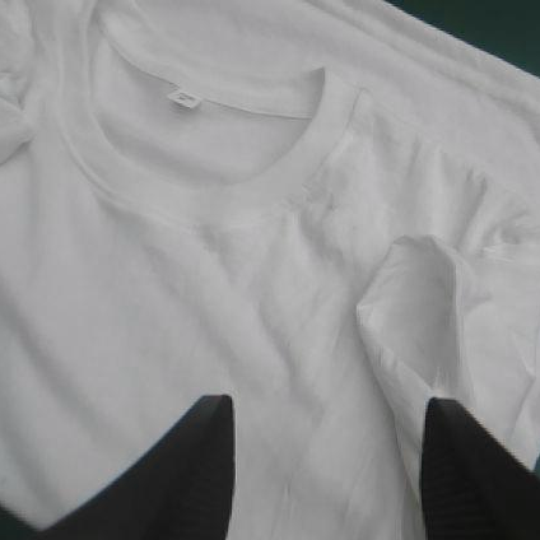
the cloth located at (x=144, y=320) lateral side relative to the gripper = left
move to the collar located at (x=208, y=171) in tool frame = left by 6.3 centimeters, then up by 0.6 centimeters, then forward by 23.6 centimeters
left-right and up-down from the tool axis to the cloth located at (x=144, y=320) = left by 9.1 centimeters, then down by 6.1 centimeters
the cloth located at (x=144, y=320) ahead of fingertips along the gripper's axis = 18.8 centimeters
